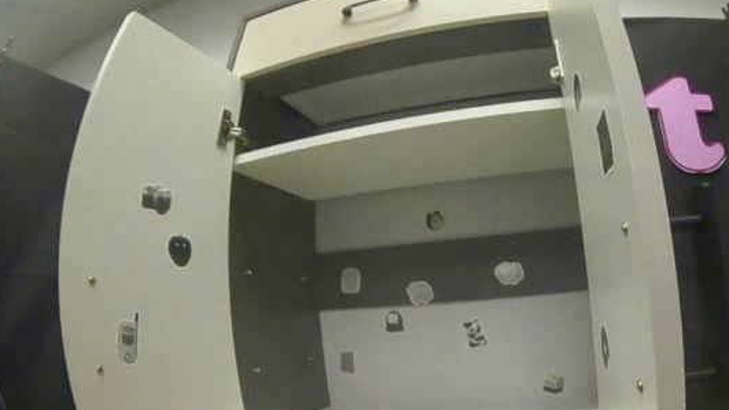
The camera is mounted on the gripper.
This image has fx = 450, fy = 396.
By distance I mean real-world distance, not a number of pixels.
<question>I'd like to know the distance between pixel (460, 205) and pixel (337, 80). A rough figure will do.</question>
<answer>About 333 mm</answer>
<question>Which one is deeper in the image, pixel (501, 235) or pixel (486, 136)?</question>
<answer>Pixel (501, 235)</answer>
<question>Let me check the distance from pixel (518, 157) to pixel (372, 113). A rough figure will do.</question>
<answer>About 329 mm</answer>
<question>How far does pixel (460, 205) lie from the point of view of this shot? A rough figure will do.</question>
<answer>About 774 mm</answer>
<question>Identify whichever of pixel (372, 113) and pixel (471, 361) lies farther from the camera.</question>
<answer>Pixel (372, 113)</answer>
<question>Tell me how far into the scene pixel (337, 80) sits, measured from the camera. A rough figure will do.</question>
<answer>About 724 mm</answer>
